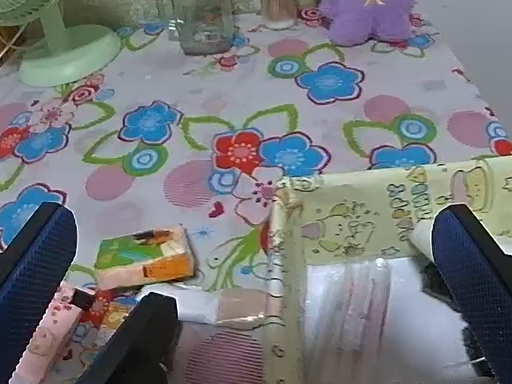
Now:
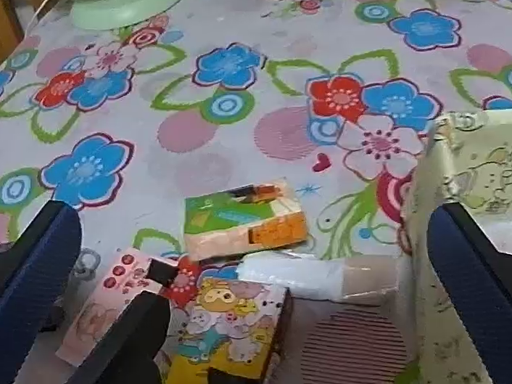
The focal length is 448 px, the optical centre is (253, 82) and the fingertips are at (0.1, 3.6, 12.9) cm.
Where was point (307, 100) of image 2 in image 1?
[212, 154]
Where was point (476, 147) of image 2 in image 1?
[318, 204]
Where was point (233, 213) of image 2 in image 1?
[131, 253]
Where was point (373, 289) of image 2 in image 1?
[244, 316]
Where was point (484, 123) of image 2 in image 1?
[319, 185]
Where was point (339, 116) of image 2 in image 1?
[236, 168]
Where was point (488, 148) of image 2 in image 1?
[329, 204]
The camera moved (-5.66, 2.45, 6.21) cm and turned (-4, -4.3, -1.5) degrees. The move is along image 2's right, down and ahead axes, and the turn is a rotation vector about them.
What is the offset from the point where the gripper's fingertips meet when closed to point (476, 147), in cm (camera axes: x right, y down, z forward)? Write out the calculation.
Match in image 1: (318, 204)
Lens distortion: too large to triangulate
Estimated depth ≈ 21.0 cm
Right of the camera ≈ 11.6 cm
Down from the camera ≈ 3.4 cm
From the fingertips = (right, down, depth) − fingertips = (11.6, 3.4, 21.0) − (0.1, 3.6, 12.9) = (11.5, -0.2, 8.1) cm
Between the fingers? no
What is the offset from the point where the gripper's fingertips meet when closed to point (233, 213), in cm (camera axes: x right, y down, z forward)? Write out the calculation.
Match in image 1: (131, 253)
Lens distortion: too large to triangulate
Estimated depth ≈ 25.3 cm
Right of the camera ≈ -1.2 cm
Down from the camera ≈ 7.6 cm
From the fingertips = (right, down, depth) − fingertips = (-1.2, 7.6, 25.3) − (0.1, 3.6, 12.9) = (-1.3, 4.0, 12.4) cm
Between the fingers? no
